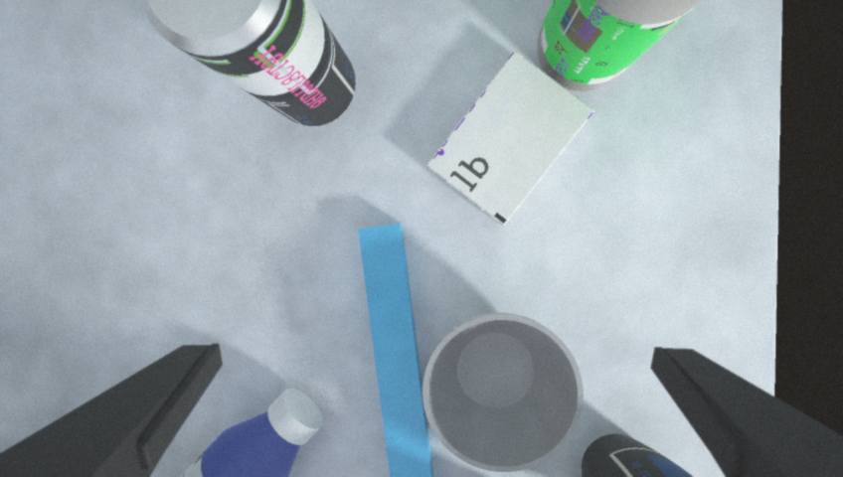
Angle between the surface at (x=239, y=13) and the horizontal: 0°
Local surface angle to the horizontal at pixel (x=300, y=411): 90°
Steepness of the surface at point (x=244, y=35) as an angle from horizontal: 45°
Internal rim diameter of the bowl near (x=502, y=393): 78 mm
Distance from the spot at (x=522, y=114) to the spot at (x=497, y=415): 179 mm
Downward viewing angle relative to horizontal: 86°
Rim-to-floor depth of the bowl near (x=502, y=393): 41 mm
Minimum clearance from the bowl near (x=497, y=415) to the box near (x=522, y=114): 51 mm
